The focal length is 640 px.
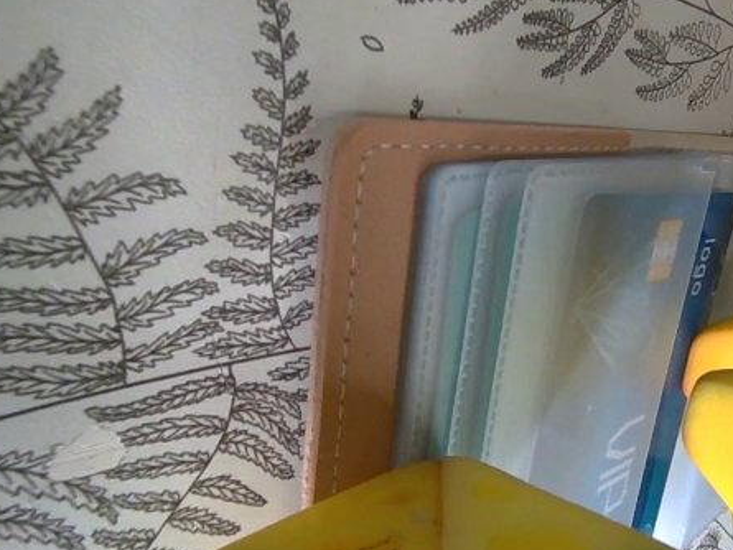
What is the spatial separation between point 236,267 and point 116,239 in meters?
0.014

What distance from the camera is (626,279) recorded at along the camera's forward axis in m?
0.107

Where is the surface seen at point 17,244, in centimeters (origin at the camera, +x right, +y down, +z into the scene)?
(-3.3, -0.3, 6.4)

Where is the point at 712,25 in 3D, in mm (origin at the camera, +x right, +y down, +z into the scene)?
(67, -49, 117)

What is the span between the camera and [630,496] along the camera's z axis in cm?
12.8

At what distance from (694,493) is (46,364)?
0.139 m

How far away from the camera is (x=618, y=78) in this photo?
106 millimetres

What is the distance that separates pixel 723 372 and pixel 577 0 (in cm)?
6.6

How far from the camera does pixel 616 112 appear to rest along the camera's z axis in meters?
0.108

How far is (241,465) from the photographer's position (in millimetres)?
86

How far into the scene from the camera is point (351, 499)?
0.080 metres

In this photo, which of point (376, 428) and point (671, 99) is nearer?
point (376, 428)

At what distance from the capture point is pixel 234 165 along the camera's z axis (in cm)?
7.3

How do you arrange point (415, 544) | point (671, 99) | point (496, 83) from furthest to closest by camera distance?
1. point (671, 99)
2. point (496, 83)
3. point (415, 544)

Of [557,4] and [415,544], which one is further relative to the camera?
[557,4]

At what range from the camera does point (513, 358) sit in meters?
0.096

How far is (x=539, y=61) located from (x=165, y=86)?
0.182 ft

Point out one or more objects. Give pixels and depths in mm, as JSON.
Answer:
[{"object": "teal card", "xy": [458, 293], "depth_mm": 87}]
